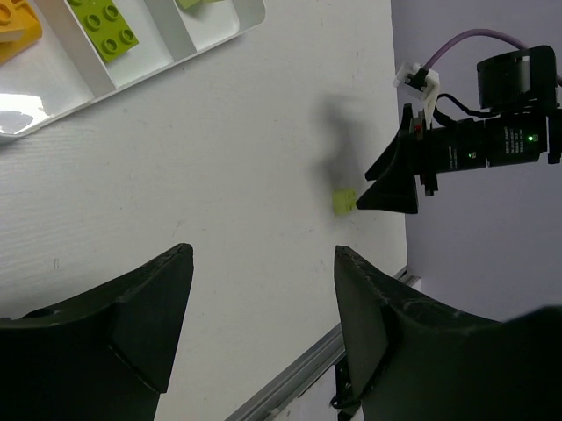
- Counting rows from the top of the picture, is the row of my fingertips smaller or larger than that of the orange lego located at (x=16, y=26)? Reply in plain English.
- The row number is larger for the fingertips.
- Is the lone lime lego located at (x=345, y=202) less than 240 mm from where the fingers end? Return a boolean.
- false
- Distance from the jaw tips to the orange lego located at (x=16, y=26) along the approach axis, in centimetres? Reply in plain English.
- Depth-wise, along the approach, the orange lego located at (x=16, y=26) lies in front of the fingers by 10.2 cm.
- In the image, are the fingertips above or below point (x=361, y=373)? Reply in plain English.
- In the image, the fingertips are above point (x=361, y=373).
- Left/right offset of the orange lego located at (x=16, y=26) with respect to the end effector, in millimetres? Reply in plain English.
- The off-center distance of the orange lego located at (x=16, y=26) from the gripper centerline is 127 mm to the left.
